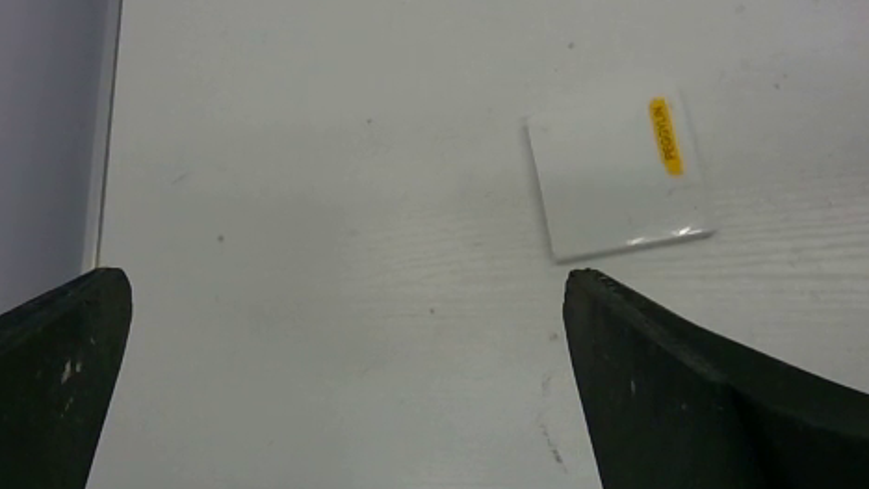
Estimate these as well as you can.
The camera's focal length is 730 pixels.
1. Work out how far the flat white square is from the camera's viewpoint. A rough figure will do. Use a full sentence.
The camera depth at the flat white square is 349 millimetres.
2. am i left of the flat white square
yes
